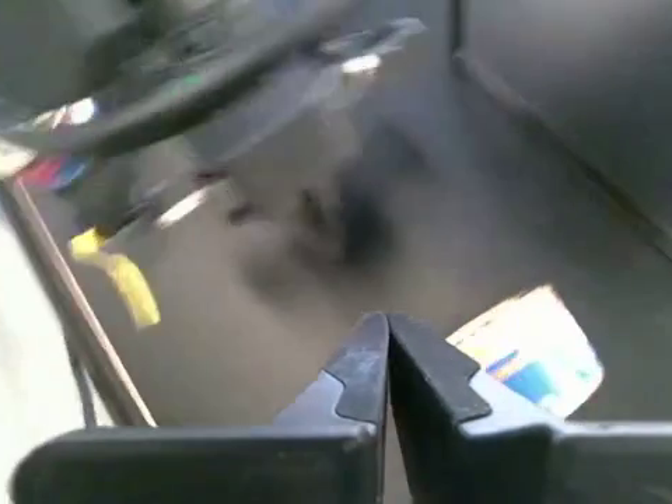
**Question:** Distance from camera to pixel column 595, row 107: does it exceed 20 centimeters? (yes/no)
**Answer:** yes

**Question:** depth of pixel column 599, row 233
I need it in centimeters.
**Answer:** 25.8 centimeters

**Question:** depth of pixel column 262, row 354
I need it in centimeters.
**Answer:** 29.4 centimeters

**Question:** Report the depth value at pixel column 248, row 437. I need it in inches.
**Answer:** 1.4 inches

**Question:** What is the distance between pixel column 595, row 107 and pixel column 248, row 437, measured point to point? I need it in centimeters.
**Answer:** 30.8 centimeters

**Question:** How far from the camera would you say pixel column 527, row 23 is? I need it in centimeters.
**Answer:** 29.5 centimeters

